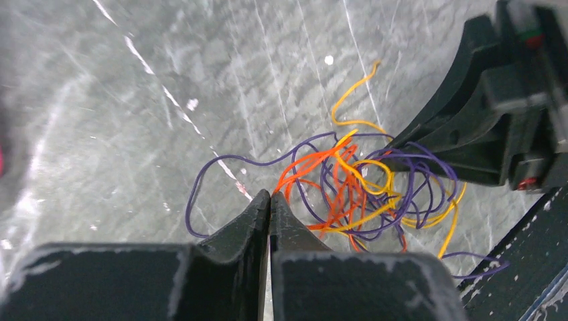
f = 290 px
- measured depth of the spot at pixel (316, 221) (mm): 224
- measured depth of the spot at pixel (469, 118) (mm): 143
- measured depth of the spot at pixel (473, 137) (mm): 141
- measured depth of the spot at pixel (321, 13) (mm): 232
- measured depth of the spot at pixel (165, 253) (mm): 34
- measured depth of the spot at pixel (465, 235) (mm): 254
